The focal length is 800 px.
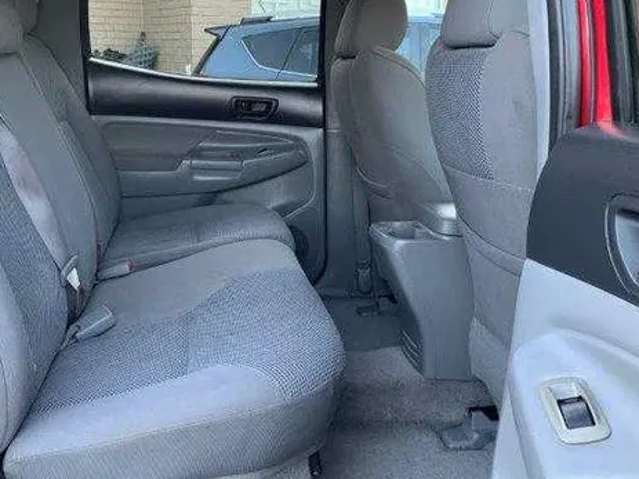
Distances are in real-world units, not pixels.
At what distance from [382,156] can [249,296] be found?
700mm

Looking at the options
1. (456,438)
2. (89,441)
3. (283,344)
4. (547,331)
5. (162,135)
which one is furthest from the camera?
(162,135)

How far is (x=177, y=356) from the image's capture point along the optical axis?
137cm

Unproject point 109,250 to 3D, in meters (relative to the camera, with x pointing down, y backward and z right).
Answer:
(0.03, -2.22, -0.59)

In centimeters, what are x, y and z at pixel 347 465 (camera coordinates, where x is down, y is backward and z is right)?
(45, -159, 5)

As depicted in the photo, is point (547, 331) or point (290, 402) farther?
point (290, 402)

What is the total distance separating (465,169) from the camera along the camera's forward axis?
1307 mm

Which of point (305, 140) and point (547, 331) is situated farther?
point (305, 140)

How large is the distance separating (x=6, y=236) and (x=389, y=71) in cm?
110

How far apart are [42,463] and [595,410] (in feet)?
2.49

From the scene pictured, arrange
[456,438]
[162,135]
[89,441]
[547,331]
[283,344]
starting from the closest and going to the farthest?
[547,331]
[89,441]
[283,344]
[456,438]
[162,135]

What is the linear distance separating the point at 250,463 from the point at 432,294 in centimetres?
75

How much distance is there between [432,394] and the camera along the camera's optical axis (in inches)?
72.0

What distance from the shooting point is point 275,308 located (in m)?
1.54

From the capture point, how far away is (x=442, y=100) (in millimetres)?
1367

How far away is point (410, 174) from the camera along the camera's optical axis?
2.01 metres

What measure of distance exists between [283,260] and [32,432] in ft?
2.77

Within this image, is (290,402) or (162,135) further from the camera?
(162,135)

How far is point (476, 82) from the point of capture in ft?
3.96

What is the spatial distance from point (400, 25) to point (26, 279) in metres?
1.31

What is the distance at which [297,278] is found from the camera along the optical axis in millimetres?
1764

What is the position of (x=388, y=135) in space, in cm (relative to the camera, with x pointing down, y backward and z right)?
(-27, -207, 18)

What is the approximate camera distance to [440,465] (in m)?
1.62
